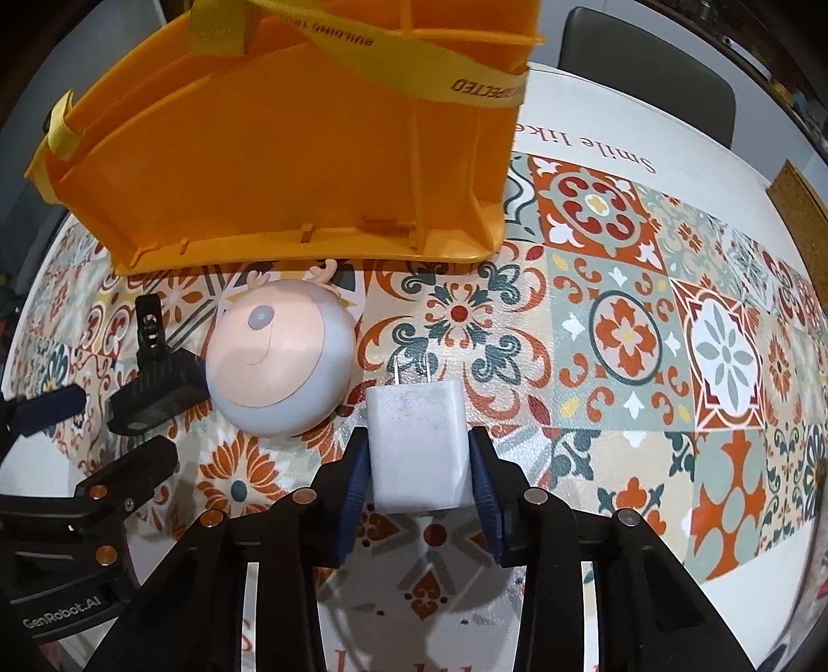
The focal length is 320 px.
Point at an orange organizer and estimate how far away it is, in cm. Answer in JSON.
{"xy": [263, 129], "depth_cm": 8.6}
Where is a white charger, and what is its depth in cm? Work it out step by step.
Location: (418, 432)
Endpoints: (369, 438), (467, 430)
Apparent size = sqrt((467 - 369)**2 + (438 - 430)**2) = 98 px
Actual size ~ 3.5 cm
Depth = focal length * actual size / apparent size = 320 * 3.5 / 98 = 11.4 cm
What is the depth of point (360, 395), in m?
0.138
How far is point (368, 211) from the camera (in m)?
0.139
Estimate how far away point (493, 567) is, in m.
0.110
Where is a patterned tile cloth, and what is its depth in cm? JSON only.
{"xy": [634, 351], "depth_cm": 14.1}
